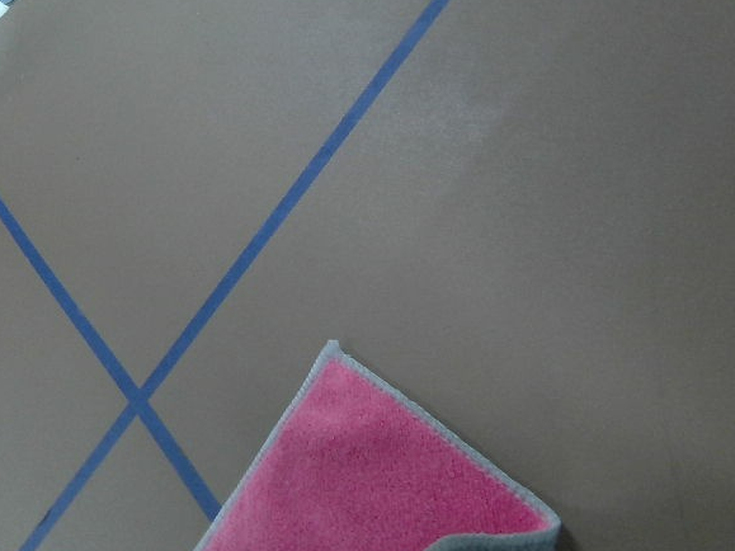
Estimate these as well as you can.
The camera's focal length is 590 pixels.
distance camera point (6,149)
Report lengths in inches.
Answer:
About 18.9 in
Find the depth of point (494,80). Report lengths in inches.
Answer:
About 11.8 in
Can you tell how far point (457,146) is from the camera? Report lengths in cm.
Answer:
About 29.9 cm
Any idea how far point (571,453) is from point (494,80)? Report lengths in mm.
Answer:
About 183 mm
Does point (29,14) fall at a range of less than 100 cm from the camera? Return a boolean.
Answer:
True
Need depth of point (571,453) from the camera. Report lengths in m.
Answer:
About 0.238 m
